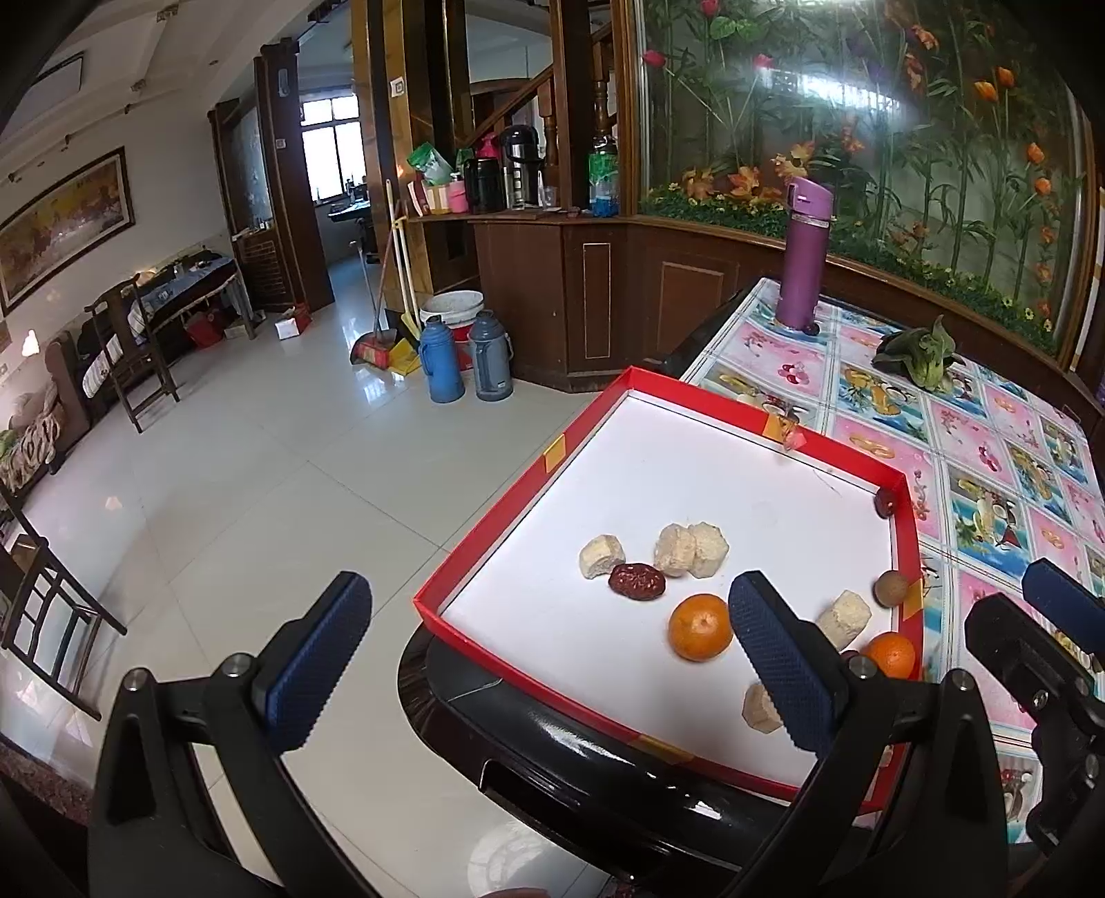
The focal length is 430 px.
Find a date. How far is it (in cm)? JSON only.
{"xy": [635, 581], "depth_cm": 21.2}
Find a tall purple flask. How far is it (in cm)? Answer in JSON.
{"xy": [811, 201], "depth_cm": 40.4}
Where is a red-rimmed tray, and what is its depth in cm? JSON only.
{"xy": [661, 450], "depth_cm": 31.3}
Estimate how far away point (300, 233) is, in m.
2.594
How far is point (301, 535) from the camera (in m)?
1.225
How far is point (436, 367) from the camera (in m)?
1.654
